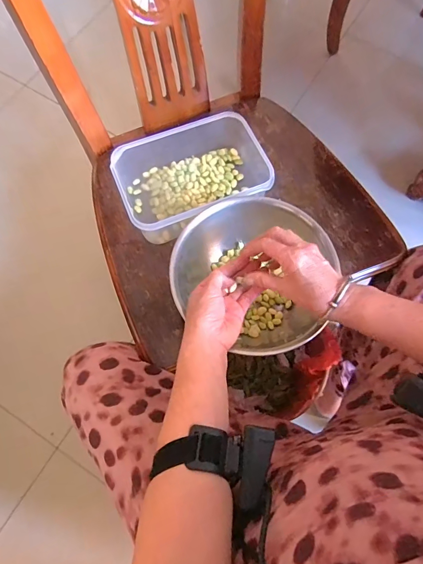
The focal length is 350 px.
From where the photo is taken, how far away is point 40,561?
0.882 meters

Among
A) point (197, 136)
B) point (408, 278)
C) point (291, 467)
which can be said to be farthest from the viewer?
point (197, 136)

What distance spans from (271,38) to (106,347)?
167.7 centimetres

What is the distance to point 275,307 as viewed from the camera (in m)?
0.500

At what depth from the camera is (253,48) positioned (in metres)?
0.594

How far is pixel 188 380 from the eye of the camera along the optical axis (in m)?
0.338

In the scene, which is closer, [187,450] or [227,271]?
[187,450]

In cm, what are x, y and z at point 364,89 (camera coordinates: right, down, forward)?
(57.9, -72.8, 133.0)

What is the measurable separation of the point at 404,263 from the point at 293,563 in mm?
427

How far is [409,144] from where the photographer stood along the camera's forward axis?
136.2 cm

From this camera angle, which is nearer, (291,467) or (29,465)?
(291,467)

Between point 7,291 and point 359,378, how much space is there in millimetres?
1017

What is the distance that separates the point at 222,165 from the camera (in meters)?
0.580

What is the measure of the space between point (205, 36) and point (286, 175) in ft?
5.040

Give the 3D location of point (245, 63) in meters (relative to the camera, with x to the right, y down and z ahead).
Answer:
(0.059, -0.381, 0.611)

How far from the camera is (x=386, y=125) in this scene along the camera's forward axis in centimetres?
135.9

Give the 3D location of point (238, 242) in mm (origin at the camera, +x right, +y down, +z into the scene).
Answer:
(41, -59, 529)

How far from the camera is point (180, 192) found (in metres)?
0.545

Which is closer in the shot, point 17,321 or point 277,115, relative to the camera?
point 277,115

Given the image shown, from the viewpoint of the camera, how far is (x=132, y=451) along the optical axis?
1.262 ft

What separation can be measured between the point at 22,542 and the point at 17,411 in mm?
327

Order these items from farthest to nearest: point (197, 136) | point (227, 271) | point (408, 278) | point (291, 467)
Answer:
point (197, 136), point (408, 278), point (227, 271), point (291, 467)

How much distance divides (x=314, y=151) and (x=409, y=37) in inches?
54.80
